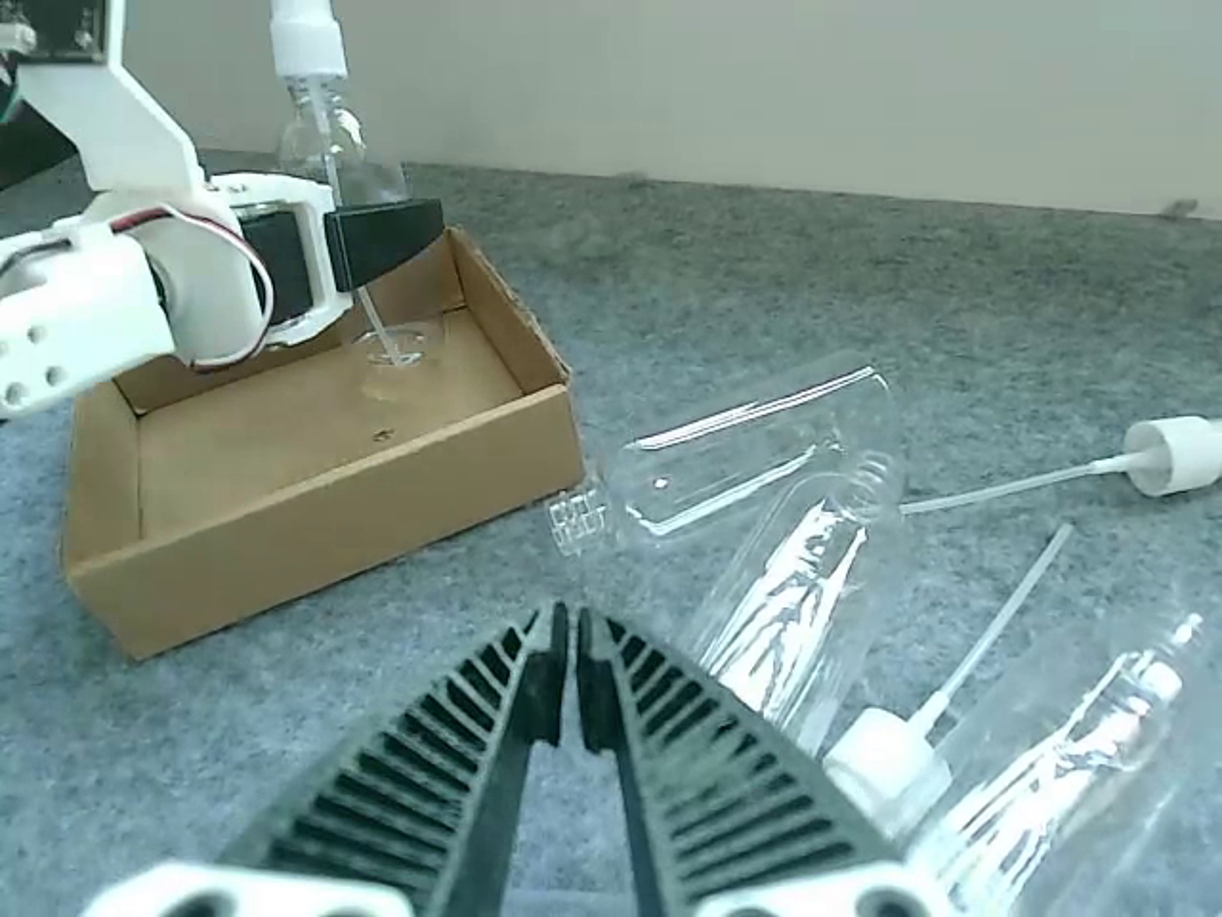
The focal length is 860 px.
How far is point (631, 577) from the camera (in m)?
0.267
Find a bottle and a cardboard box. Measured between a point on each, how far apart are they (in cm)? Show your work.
Bottle: at (1072, 759), depth ~ 20.7 cm
Cardboard box: at (388, 472), depth ~ 25.9 cm
Gap across the image ~ 19.1 cm
Depth gap = 25.9 - 20.7 = 5.2 cm
Distance = sqrt(gap across the image**2 + depth gap**2) = sqrt(19.1**2 + 5.2**2) = 19.8 cm
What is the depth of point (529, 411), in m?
0.269
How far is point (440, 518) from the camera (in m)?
0.280
